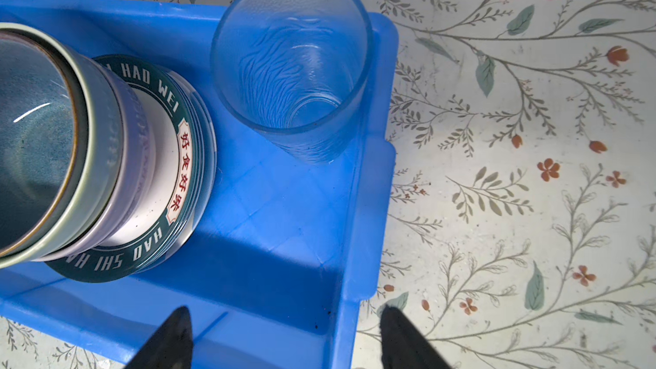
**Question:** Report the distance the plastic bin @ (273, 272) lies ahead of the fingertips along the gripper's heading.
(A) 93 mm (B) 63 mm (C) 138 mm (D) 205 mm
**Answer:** C

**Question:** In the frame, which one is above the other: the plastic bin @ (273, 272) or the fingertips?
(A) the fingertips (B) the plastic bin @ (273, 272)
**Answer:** B

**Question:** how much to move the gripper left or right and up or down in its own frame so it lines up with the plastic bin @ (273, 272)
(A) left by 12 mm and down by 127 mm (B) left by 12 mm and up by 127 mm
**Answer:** A

